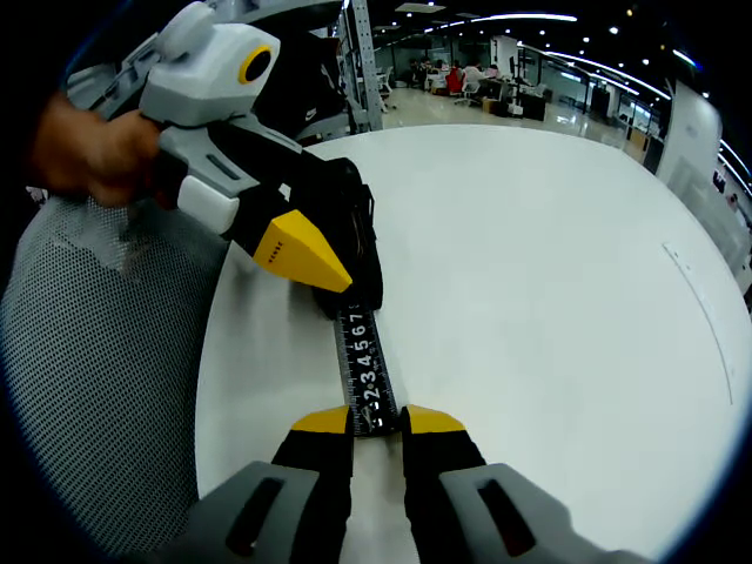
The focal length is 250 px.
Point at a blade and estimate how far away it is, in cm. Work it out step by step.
Pixel: (362, 358)
Edges: (342, 375), (384, 365)
Apparent span = √((384 - 342)² + (375 - 365)²) = 43 px
Physical span ≈ 2.3 cm
Depth = focal length × physical span / apparent span = 250 × 2.3 / 43 = 13.4 cm
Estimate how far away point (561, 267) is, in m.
0.17
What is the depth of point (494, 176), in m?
0.27
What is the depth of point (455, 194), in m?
0.25
